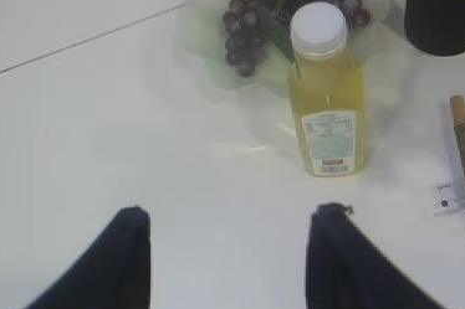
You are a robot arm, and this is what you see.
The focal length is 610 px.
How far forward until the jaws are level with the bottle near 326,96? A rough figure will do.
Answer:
approximately 34 cm
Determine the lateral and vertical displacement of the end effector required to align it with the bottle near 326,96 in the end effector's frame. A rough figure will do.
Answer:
8 cm right, then 10 cm down
